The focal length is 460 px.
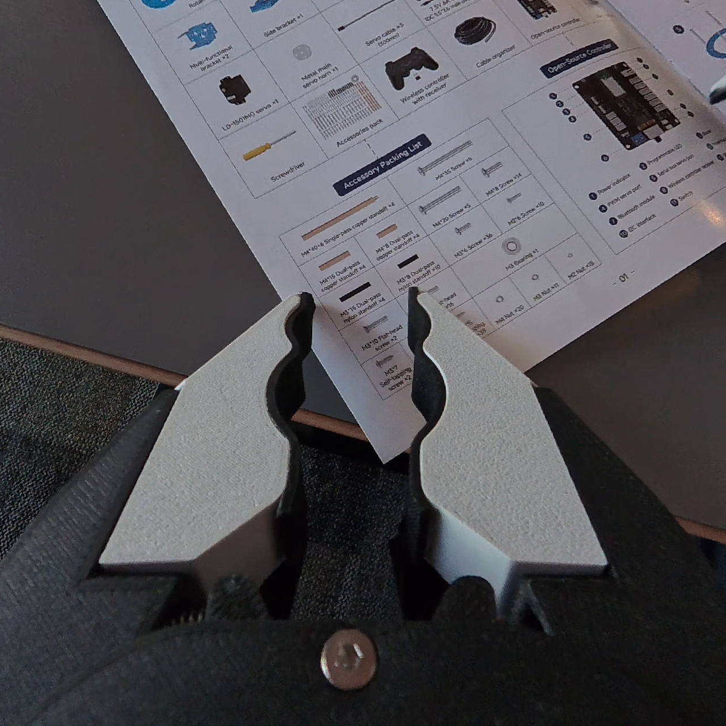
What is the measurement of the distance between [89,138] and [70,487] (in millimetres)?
146

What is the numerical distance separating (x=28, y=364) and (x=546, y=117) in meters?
1.03

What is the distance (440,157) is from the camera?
6.50 inches

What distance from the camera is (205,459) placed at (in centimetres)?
8.0

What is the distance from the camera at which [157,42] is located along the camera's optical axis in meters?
0.18

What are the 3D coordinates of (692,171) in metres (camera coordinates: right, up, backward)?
(0.124, 0.073, -0.170)

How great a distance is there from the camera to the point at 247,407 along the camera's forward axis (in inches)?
3.58

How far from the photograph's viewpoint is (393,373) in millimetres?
150

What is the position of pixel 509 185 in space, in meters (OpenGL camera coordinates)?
(0.053, 0.065, -0.164)

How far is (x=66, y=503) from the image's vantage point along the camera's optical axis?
7.4 centimetres

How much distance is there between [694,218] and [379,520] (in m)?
0.79

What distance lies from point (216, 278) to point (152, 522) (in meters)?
0.10

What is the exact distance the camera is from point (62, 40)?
6.92 inches

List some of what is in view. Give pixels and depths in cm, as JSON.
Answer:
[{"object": "open white booklet", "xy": [408, 57], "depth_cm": 17.3}]

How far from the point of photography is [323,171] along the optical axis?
0.539 feet
